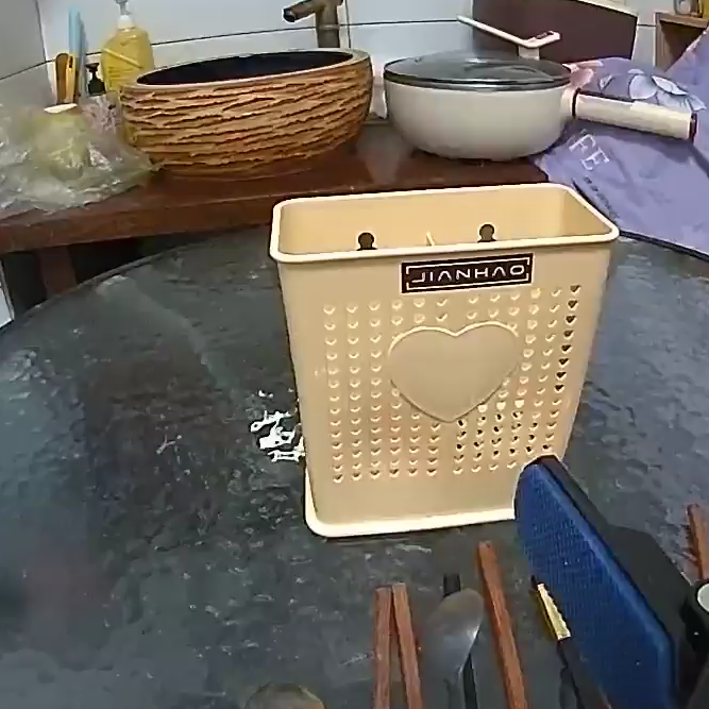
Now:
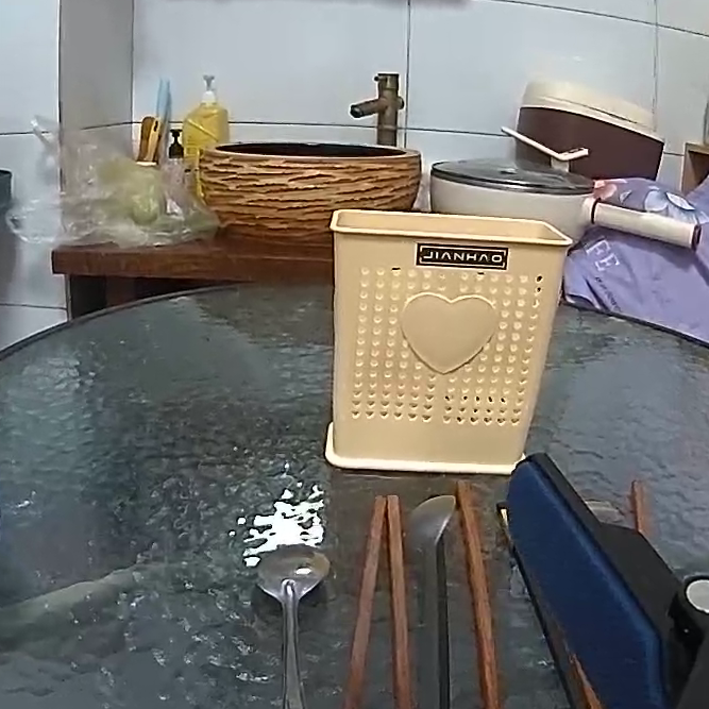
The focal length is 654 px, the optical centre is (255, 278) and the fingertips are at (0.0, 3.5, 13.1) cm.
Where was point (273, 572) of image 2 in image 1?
out of view
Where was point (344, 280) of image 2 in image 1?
[303, 323]
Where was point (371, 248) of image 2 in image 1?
[337, 277]
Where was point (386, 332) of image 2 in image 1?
[368, 382]
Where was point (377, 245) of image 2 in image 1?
[345, 272]
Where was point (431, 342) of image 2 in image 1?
[431, 388]
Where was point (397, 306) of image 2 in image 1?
[380, 349]
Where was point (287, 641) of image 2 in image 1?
out of view
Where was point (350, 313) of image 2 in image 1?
[315, 363]
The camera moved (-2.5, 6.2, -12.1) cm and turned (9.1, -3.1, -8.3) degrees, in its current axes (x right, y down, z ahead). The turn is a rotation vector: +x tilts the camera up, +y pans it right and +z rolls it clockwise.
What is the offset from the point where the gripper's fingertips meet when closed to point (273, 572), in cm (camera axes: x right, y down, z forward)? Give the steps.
Match in image 1: out of view, so can't triangulate
Depth ~ 30.7 cm
Right of the camera ~ 0.9 cm
Down from the camera ~ 14.9 cm
From the fingertips = (right, down, depth) - fingertips = (0.9, 14.9, 30.7) - (0.0, 3.5, 13.1) = (0.9, 11.4, 17.6) cm
If I closed now, would that point be between the fingertips? no
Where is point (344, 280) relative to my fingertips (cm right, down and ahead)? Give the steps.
Match in image 1: (303, 323)
Lens distortion: small
Corrected for the turn = (303, 323) rotated by (-9.1, 3.1, 8.3) degrees = (325, 439)
Disparity in y = 439 - 280 = 159 px
Pixels from centre = 439 - 278 = 161 px
Depth = (focal length * move down - pixels from centre * move ahead) / disparity = (654 * 6.2 - 161 * (-12.1)) / 159 = (4054.8 - (-1948.1)) / 159 = 6002.9 / 159 = 37.8 cm
Right of the camera = (x - centre x) * depth / focal length = (344 - 255) * 37.8 / 654 = 5.1 cm
Down from the camera = (y - centre y) * depth / focal length = (280 - 278) * 37.8 / 654 = 0.1 cm
From the fingertips = (right, down, depth) - fingertips = (5.1, 0.1, 37.8) - (0.0, 3.5, 13.1) = (5.1, -3.4, 24.7) cm
If I closed now, would that point be between the fingertips? no
